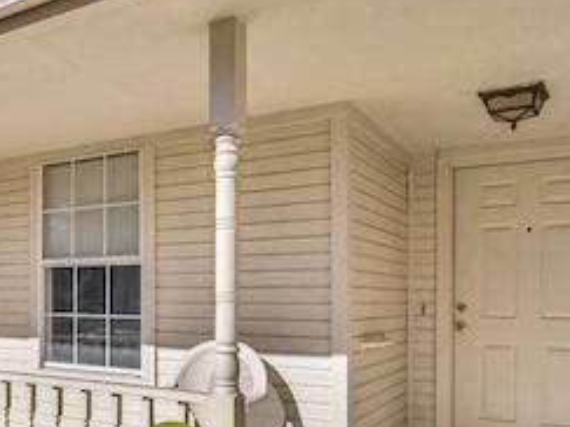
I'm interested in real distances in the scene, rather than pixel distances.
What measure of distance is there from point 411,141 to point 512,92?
129cm

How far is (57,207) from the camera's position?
5322 mm

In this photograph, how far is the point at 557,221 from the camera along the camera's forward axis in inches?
224

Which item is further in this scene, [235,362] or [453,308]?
[453,308]

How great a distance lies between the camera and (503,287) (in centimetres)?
576

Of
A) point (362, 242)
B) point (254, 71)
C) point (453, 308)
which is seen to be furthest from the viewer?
point (453, 308)

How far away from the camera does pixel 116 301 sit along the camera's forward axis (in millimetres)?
5029

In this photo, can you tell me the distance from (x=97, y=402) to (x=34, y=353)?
0.81m

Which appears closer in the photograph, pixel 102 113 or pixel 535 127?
pixel 102 113

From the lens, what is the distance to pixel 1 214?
5498 millimetres

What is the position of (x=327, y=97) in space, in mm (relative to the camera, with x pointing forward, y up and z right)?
(4405, 696, 202)

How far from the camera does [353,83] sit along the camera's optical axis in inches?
163

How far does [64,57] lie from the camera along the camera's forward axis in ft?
10.7

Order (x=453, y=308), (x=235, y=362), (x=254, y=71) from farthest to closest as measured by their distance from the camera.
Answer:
(x=453, y=308)
(x=254, y=71)
(x=235, y=362)

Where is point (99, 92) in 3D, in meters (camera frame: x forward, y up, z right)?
(3.93, 0.74, -1.13)

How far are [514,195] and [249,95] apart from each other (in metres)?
2.59

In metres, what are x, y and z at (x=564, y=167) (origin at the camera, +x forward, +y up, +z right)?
(5.76, 0.28, 1.98)

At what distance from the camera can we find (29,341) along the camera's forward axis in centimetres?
520

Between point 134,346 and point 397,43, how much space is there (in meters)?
2.81

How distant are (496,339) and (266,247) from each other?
7.25 feet

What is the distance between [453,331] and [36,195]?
12.1 feet

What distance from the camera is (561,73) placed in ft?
13.9

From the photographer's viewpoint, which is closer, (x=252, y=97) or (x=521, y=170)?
(x=252, y=97)
